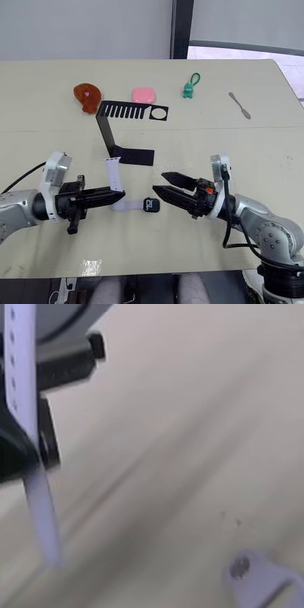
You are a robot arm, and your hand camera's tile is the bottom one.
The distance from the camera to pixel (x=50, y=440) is 24 centimeters.
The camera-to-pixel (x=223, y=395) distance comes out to 38 centimeters.
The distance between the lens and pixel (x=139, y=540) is 33 centimeters.
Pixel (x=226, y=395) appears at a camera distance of 38 centimeters.
